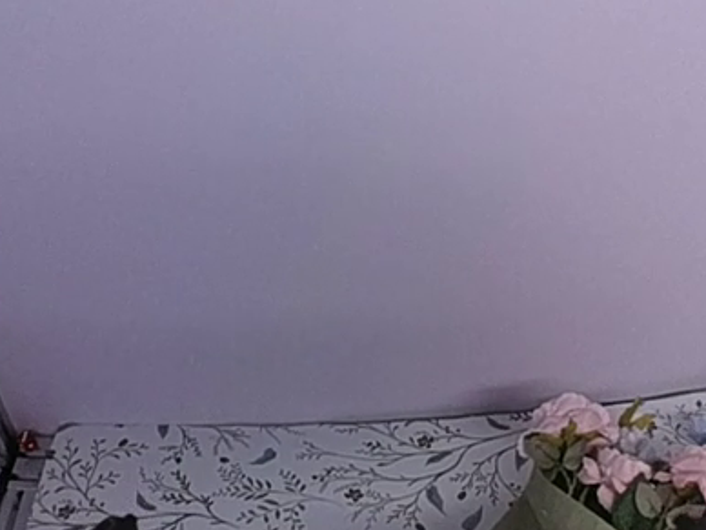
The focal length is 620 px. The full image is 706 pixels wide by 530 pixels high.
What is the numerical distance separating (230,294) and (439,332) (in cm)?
18.8

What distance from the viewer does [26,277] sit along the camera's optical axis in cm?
48.3

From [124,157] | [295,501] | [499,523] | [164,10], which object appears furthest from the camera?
[295,501]

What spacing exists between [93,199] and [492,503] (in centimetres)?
42.0

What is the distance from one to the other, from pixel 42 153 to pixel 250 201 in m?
0.167

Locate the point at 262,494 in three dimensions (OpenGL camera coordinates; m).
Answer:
(-0.082, -0.203, -0.522)

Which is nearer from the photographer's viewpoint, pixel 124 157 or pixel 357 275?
pixel 124 157

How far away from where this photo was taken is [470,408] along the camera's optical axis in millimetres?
611

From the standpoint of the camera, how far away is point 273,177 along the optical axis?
0.459 metres

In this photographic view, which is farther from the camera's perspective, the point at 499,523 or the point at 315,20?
the point at 499,523

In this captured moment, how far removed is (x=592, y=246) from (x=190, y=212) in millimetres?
342

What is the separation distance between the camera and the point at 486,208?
1.606 feet

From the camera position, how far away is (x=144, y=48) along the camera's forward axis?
0.397 m

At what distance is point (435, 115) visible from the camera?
444 mm

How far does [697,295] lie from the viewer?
56.5 centimetres

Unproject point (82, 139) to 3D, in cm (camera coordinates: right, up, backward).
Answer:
(-20.2, 9.1, -42.6)

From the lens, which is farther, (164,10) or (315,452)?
(315,452)

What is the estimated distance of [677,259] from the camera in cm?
53.7

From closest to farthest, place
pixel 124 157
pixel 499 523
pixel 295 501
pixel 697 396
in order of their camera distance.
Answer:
1. pixel 124 157
2. pixel 499 523
3. pixel 295 501
4. pixel 697 396

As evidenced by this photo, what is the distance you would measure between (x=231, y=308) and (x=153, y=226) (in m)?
0.098

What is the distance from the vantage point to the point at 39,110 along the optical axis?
41.0 centimetres

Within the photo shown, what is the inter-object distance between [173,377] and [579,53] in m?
0.445

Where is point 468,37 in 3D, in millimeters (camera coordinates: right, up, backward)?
(80, 161, -414)
